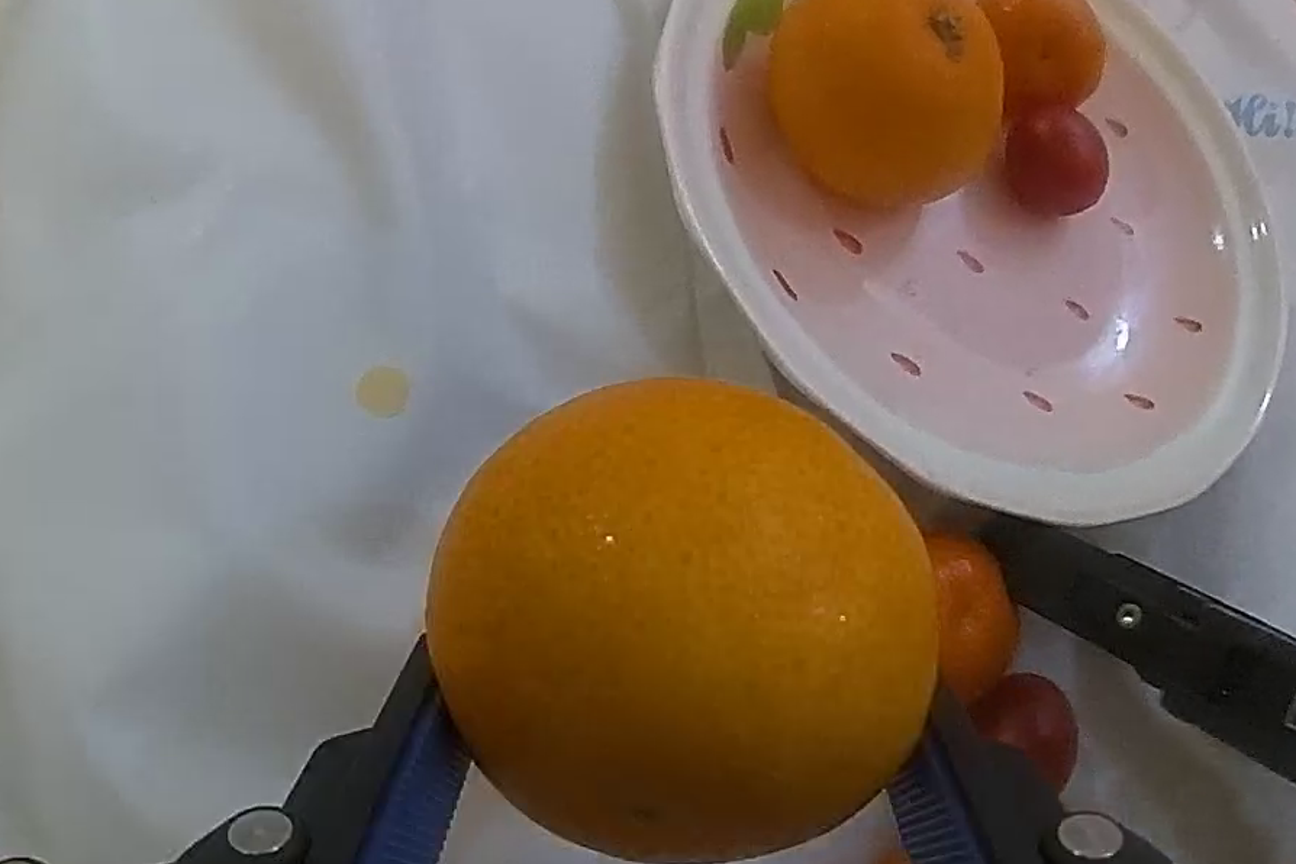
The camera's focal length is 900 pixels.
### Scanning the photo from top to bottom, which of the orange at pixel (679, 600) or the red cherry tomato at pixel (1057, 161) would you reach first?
the red cherry tomato

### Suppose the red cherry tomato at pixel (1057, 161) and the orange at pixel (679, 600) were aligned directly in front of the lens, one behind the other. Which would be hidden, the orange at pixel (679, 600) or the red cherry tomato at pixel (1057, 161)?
the red cherry tomato

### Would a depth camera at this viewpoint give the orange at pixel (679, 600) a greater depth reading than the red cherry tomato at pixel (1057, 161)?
no

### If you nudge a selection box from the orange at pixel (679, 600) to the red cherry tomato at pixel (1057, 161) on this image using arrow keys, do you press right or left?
right

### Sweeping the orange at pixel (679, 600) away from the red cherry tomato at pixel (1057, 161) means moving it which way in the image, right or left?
left

